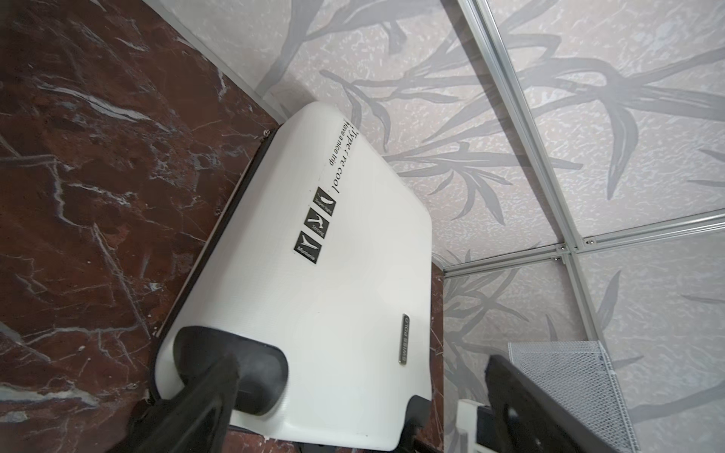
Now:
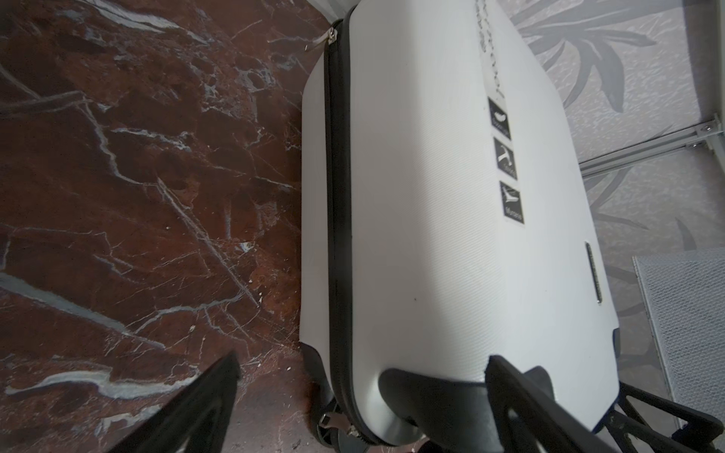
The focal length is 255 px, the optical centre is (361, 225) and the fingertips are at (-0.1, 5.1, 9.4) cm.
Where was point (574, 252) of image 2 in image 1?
[382, 312]
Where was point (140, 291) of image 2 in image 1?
[45, 309]
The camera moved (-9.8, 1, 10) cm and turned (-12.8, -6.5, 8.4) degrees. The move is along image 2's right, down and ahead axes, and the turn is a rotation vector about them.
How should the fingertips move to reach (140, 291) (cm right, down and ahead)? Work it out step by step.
Match in image 1: (45, 309)
Lens distortion: small, but non-square pixels can throw off triangulation
Depth by eye ≈ 20.4 cm
Right of the camera ≈ -17.7 cm
Down from the camera ≈ 4.9 cm
From the fingertips = (right, down, depth) - fingertips = (-17.7, 4.9, 20.4) - (-0.1, 5.1, 9.4) = (-17.6, -0.2, 11.0) cm
Would the fingertips close on that exact spot? no
